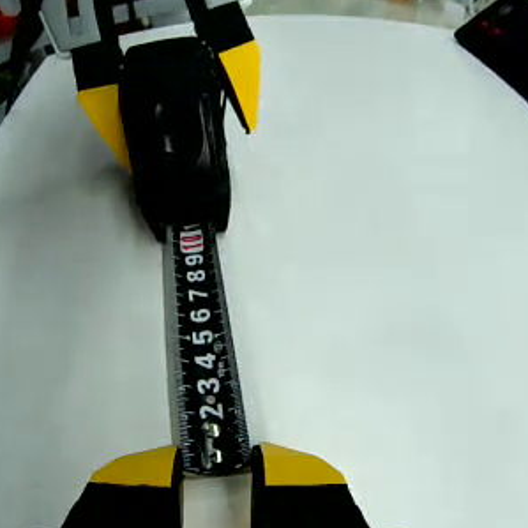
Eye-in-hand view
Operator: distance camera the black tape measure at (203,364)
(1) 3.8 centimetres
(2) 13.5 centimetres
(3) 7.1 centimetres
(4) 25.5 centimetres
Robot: 2
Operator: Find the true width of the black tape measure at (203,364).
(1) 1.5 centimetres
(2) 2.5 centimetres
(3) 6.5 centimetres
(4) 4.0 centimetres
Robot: 2
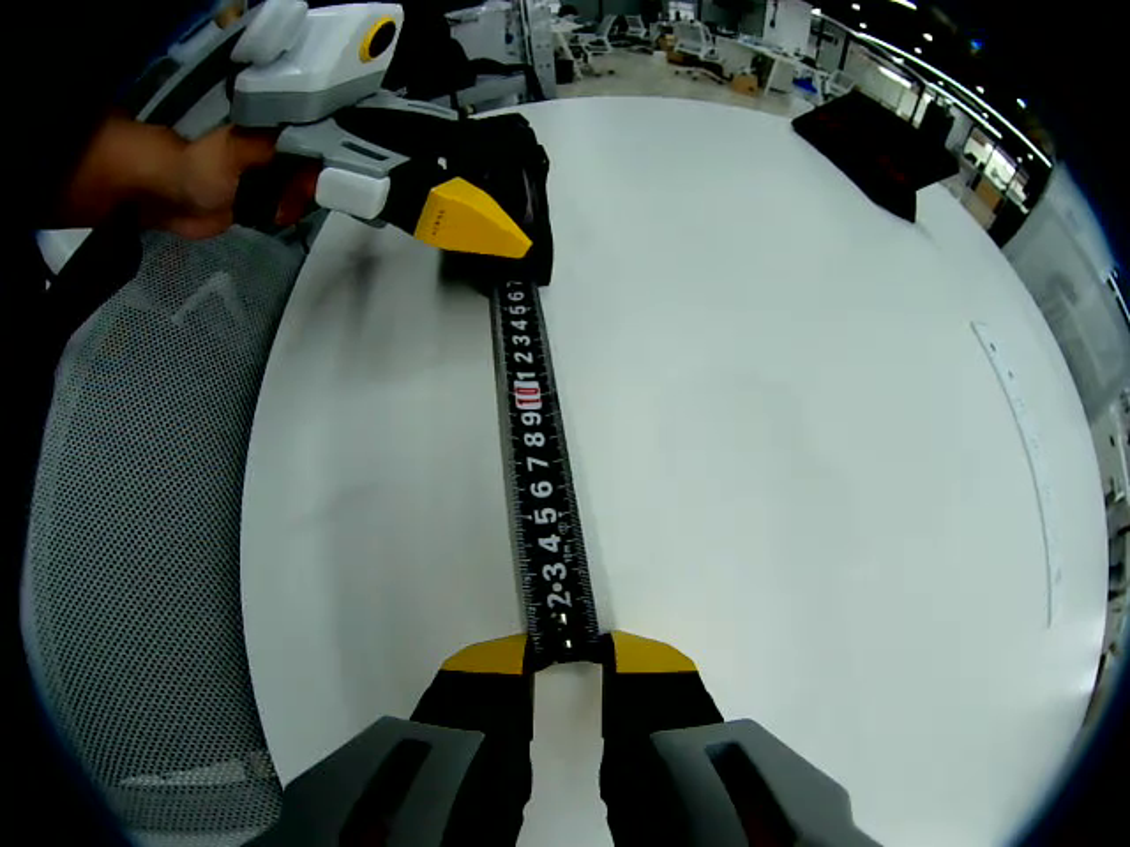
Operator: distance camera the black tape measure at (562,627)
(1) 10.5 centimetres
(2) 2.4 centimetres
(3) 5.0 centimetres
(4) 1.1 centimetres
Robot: 1
